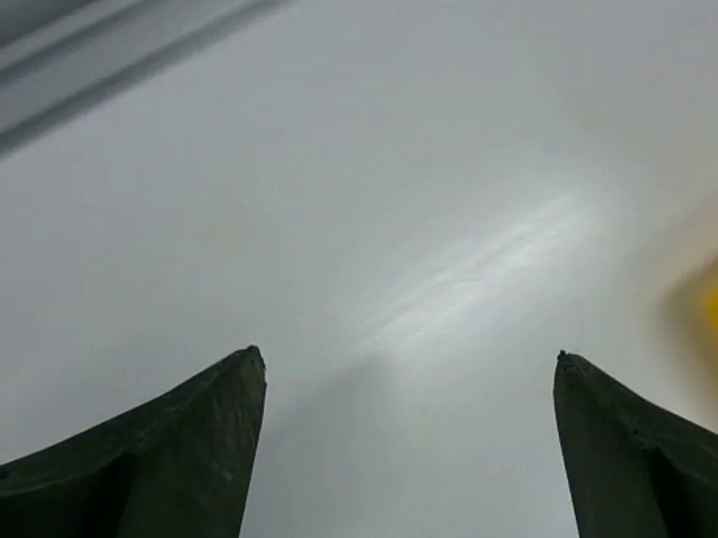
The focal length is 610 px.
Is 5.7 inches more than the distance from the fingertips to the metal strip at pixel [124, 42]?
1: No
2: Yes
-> 1
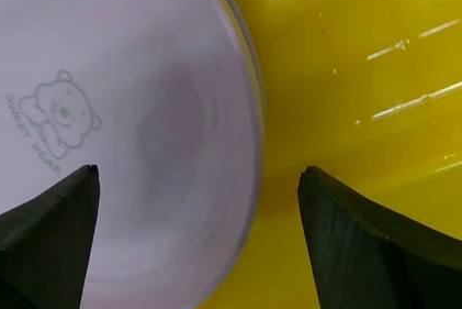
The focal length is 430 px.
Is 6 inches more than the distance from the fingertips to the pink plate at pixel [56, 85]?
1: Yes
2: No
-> 1
